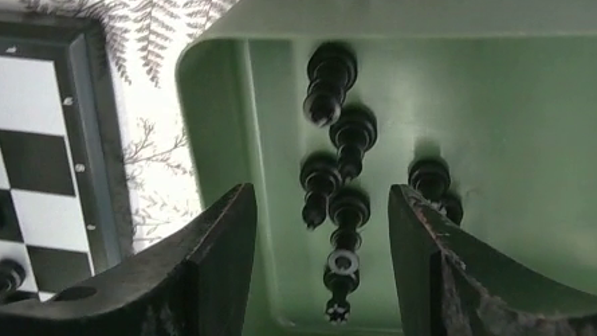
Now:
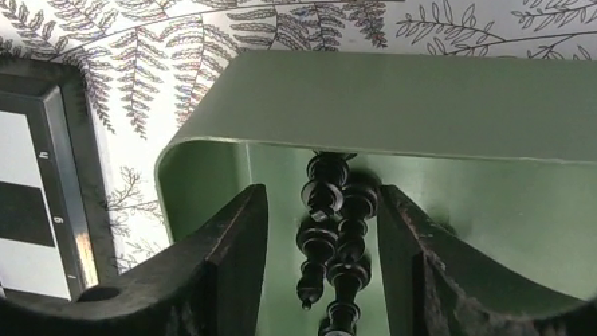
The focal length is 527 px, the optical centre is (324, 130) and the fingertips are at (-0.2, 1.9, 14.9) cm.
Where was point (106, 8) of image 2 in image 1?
out of view
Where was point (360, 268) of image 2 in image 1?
[361, 203]
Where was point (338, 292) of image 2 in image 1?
[341, 224]
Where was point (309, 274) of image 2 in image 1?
[312, 202]
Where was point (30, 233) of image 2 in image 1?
[53, 183]
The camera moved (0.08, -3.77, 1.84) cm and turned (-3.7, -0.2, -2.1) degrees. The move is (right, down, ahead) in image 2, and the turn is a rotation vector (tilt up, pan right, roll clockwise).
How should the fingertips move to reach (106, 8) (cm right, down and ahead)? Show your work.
Match in image 1: out of view, so can't triangulate
Estimated depth: about 17.5 cm
Right of the camera = (x - centre x) * depth / focal length = (106 - 324) * 17.5 / 527 = -7.2 cm
Down from the camera = (y - centre y) * depth / focal length = (8 - 130) * 17.5 / 527 = -4.1 cm
From the fingertips = (right, down, depth) - fingertips = (-7.2, -4.1, 17.5) - (-0.2, 1.9, 14.9) = (-7.0, -6.0, 2.6) cm
Between the fingers? no
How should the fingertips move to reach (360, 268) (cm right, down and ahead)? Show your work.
Match in image 1: (361, 203)
Lens distortion: small
Without the rotation = (361, 203) rotated by (3.7, 0.2, 2.1) degrees = (361, 170)
Parallax in y = 170 - 268 = -98 px
Pixels from centre = 170 - 130 = 40 px
Depth = (focal length * move down - pixels from centre * move ahead) / parallax = (527 * (-3.77) - 40 * 1.84) / (-98) = (-1986.79 - 73.6) / (-98) = -2060.39 / (-98) = 21.0 cm
Right of the camera = (x - centre x) * depth / focal length = (360 - 324) * 21.0 / 527 = 1.4 cm
Down from the camera = (y - centre y) * depth / focal length = (268 - 130) * 21.0 / 527 = 5.5 cm
From the fingertips = (right, down, depth) - fingertips = (1.4, 5.5, 21.0) - (-0.2, 1.9, 14.9) = (1.6, 3.6, 6.1) cm
Between the fingers? no
